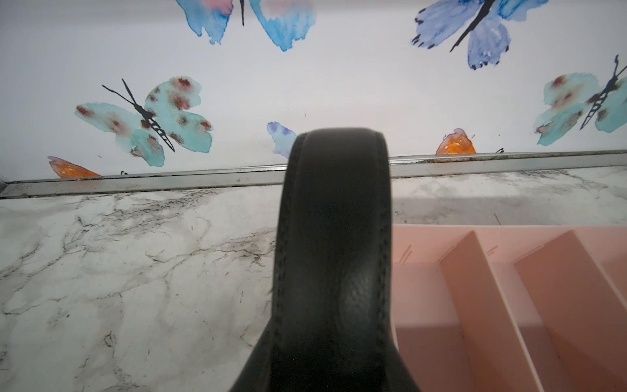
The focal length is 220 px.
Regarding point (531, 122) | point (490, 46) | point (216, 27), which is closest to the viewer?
point (216, 27)

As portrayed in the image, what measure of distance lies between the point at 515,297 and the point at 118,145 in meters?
0.473

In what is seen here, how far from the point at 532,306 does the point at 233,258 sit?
285mm

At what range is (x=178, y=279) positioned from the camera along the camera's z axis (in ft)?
0.713

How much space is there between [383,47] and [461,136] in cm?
16.5

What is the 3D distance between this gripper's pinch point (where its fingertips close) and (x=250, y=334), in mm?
125

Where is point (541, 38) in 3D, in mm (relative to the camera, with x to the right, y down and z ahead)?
(225, -152, 220)

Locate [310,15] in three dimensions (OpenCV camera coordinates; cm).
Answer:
(-0.5, -15.7, 19.9)

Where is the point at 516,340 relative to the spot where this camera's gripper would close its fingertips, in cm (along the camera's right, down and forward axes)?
(12.2, 3.0, 3.8)

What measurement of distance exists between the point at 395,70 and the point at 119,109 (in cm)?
31.7

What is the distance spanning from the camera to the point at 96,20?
193 mm

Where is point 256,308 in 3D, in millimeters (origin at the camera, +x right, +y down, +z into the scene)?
(-55, 93, 202)

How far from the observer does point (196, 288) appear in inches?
8.34

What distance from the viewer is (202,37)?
208 millimetres

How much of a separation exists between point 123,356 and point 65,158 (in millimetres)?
273

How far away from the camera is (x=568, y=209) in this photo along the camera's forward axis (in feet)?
0.851

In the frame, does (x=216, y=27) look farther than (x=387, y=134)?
No

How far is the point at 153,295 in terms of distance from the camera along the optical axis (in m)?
0.209

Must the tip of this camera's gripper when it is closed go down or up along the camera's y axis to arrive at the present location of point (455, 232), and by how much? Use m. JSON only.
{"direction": "up", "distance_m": 0.026}

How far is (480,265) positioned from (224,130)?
11.62 inches

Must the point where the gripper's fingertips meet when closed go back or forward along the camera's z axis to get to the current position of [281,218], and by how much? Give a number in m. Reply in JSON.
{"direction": "back", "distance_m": 0.029}

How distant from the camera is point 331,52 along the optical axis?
0.731 feet

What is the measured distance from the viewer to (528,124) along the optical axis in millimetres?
291

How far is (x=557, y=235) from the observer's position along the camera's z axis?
0.178 meters

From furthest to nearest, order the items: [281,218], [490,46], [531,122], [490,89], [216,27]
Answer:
1. [531,122]
2. [490,89]
3. [490,46]
4. [216,27]
5. [281,218]

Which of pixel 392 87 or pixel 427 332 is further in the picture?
pixel 392 87

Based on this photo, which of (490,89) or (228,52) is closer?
(228,52)
